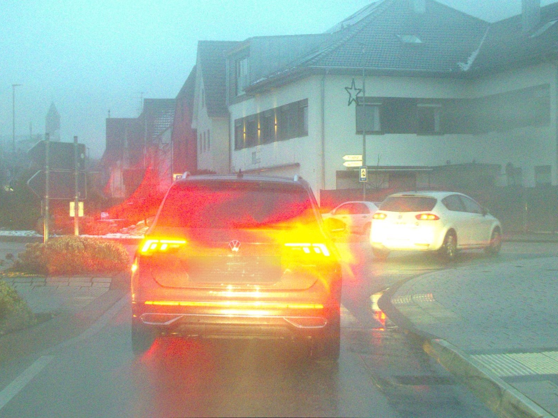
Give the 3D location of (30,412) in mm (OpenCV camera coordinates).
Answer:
(-1685, 1373, 8071)

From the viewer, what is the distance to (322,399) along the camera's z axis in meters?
8.95

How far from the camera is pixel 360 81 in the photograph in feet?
180

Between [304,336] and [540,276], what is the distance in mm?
10247

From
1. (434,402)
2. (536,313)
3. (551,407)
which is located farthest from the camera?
(536,313)

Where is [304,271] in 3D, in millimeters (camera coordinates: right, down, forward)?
(202, 493, 9544)

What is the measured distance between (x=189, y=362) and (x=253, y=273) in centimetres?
87

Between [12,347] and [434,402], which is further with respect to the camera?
[12,347]

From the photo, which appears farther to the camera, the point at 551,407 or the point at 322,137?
the point at 322,137

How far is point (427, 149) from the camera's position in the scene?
183 ft

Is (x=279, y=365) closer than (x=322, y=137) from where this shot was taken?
Yes

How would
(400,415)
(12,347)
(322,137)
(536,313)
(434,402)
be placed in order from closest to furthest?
1. (400,415)
2. (434,402)
3. (12,347)
4. (536,313)
5. (322,137)

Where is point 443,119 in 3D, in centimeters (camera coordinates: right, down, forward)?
(845, -456, 6147)

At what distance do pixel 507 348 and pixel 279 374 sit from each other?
2251 millimetres

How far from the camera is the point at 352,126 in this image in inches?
2157

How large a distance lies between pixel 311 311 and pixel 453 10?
180 ft

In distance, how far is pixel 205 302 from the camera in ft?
31.2

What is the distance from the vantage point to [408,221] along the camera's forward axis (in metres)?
24.5

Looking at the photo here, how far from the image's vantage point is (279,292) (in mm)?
9561

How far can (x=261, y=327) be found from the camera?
9.48 m

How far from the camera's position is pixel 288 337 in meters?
9.46

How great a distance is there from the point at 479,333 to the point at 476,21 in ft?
171

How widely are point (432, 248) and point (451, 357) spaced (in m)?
13.8
